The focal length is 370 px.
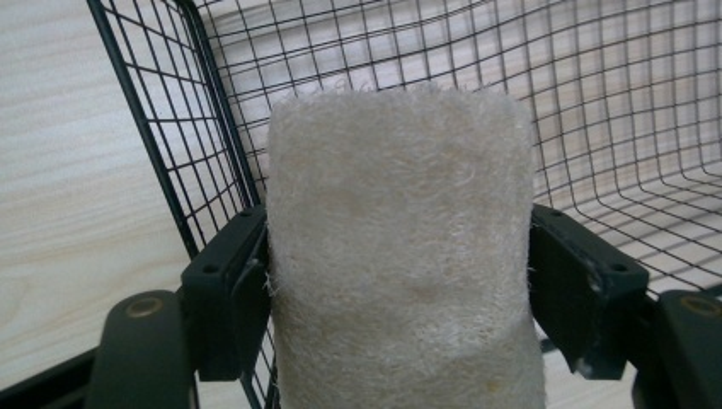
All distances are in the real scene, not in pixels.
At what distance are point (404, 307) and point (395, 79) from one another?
0.136 m

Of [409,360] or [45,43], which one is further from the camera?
[45,43]

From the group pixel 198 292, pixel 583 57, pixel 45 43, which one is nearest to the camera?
pixel 198 292

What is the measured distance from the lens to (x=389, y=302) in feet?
0.217

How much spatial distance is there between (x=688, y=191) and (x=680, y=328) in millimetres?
210

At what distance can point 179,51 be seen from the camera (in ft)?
0.528

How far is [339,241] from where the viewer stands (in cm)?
6.6

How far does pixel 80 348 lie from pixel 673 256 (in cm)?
33.2

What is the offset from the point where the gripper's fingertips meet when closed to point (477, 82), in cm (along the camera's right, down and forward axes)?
(4.8, -6.8, 6.9)

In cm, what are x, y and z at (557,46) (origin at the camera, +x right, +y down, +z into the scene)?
(9.9, -7.9, 18.4)

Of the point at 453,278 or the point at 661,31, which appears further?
the point at 661,31

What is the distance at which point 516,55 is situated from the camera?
0.182 metres

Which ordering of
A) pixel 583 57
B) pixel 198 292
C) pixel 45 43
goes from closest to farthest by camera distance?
pixel 198 292 → pixel 45 43 → pixel 583 57

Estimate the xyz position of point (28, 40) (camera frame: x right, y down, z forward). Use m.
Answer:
(-0.138, -0.068, 0.152)

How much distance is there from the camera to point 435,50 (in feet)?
0.578

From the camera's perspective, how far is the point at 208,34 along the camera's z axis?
16.0cm

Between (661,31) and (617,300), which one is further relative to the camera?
(661,31)

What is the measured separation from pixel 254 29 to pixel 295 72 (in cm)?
2.5

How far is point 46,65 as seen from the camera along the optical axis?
0.155m

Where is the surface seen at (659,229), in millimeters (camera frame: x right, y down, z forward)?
(175, 14, 215)

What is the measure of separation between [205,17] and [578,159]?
0.648 feet

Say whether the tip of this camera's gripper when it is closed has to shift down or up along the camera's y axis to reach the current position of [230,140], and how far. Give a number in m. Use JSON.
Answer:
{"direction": "up", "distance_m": 0.037}

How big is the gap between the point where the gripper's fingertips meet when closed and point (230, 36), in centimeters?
11.5

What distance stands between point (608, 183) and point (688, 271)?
3.34 inches

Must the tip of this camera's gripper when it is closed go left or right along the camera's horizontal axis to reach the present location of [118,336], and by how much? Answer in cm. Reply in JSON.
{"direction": "left", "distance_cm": 4.7}

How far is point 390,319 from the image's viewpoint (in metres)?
0.066

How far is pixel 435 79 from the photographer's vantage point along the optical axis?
0.588ft
